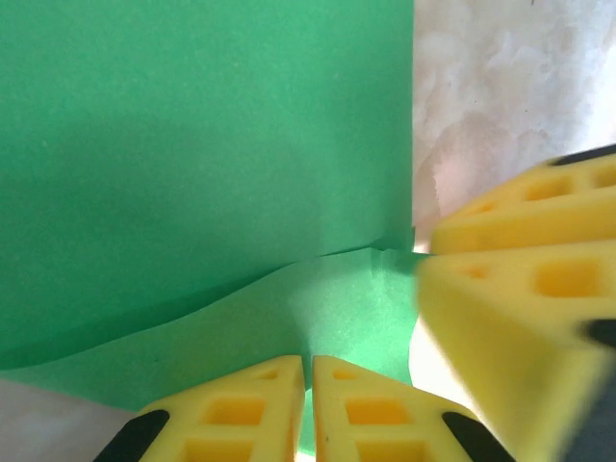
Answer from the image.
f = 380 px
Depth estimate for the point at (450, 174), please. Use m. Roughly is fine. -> approx. 0.11 meters
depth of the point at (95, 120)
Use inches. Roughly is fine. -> approx. 2 inches
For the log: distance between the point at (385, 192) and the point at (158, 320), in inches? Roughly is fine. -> approx. 2 inches
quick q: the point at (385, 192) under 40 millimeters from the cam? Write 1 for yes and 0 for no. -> 0
